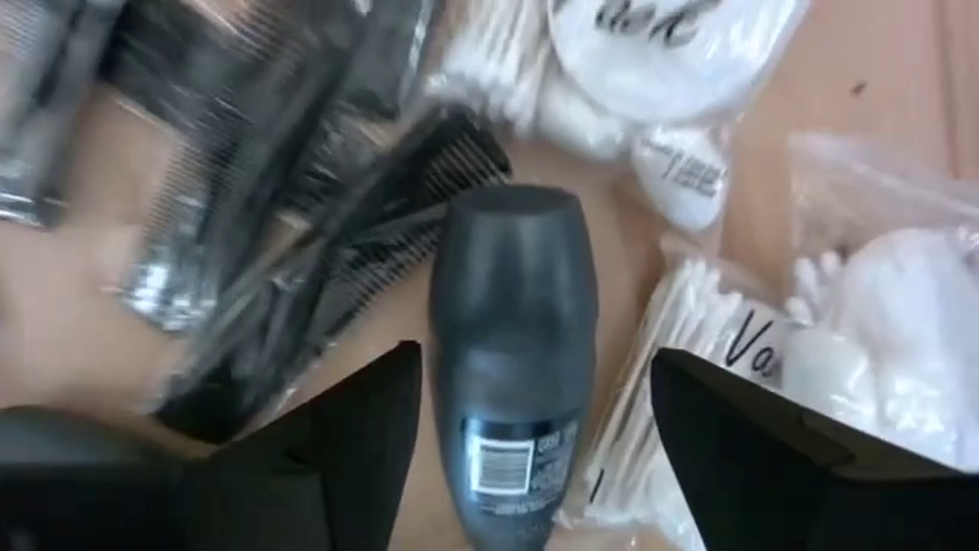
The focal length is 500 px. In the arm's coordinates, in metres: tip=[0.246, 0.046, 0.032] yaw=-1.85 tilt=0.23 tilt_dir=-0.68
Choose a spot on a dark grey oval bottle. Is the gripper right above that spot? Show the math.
Dark grey oval bottle: at (510, 345)
Going straight down, the gripper lands at: (533, 355)
Offset right in the picture ≈ -0.006 m
Offset up in the picture ≈ 0.002 m
Picture right, in the arm's axes = (cos(yaw), sin(yaw)) = (cos(-1.85), sin(-1.85)) = (-0.276, -0.961)
Picture up, in the arm's axes = (-sin(yaw), cos(yaw)) = (0.961, -0.276)
Move = offset right · picture right + offset up · picture up = -0.006 · (-0.276, -0.961) + 0.002 · (0.961, -0.276) = (0.004, 0.005) m
Target = tip + move = (0.246, 0.046) + (0.004, 0.005) = (0.250, 0.051) m
Distance to move = √(0.004² + 0.005²) = 0.006 m
Lined up (within 0.02 m)? 0.006 < 0.02, so yes
